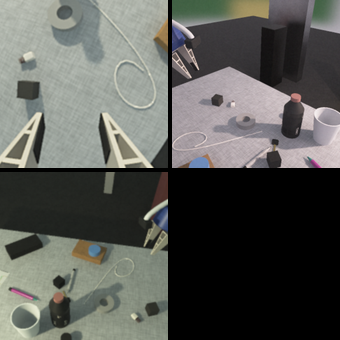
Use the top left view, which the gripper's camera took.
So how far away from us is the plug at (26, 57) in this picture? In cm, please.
Roughly 28.8 cm.
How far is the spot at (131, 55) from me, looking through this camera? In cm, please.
I'd estimate 28.3 cm.
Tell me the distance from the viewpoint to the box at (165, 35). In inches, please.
Around 9.9 in.
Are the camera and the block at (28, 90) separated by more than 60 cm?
No
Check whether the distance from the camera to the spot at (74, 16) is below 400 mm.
Yes
